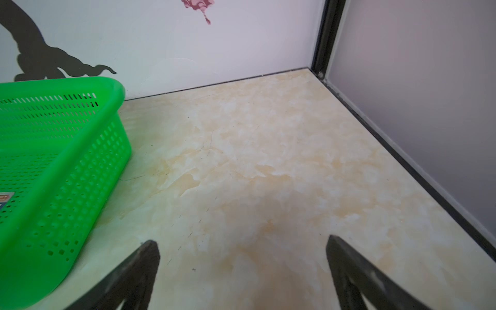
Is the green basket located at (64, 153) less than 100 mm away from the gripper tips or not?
no
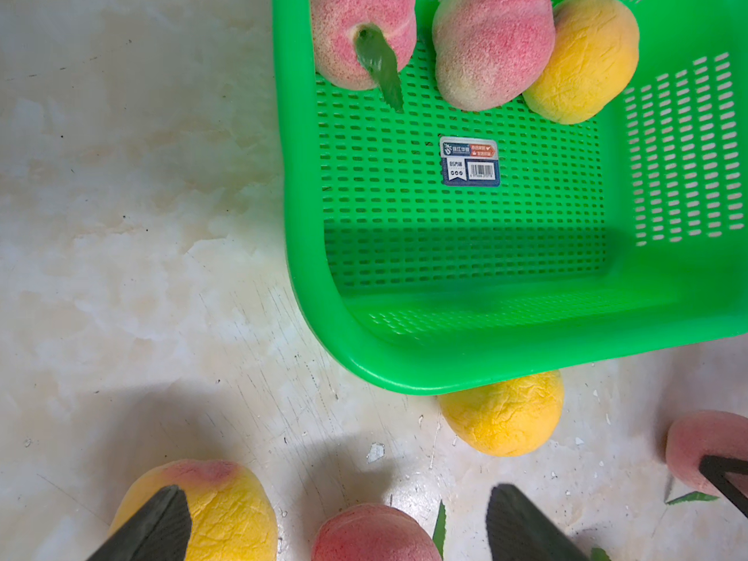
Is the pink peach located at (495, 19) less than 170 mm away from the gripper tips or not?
no
